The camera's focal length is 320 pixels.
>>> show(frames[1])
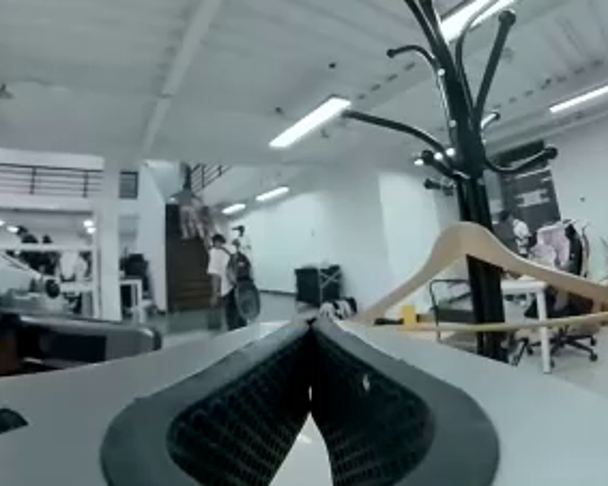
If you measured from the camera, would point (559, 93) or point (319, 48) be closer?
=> Point (319, 48)
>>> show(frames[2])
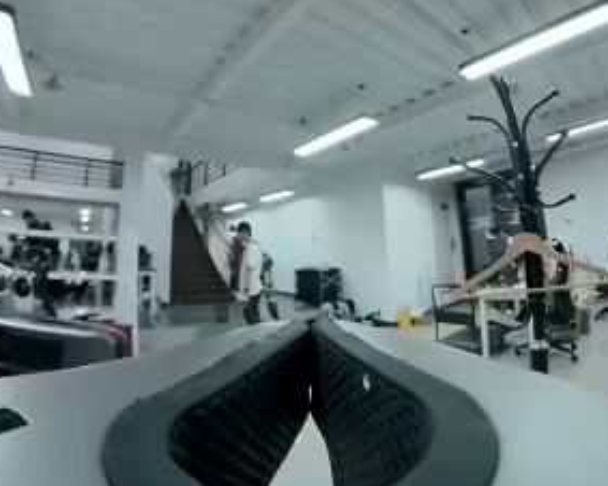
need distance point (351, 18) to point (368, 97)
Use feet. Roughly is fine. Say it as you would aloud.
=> Four feet
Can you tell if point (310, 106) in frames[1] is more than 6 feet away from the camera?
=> Yes
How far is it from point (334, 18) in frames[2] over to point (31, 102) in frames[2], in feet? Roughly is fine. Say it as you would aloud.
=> Twelve feet
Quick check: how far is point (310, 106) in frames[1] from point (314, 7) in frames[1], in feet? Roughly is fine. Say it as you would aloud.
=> Five feet
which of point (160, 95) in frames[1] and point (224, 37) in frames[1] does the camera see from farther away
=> Point (160, 95) in frames[1]
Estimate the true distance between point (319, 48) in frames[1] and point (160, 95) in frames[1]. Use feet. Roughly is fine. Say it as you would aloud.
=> Five feet
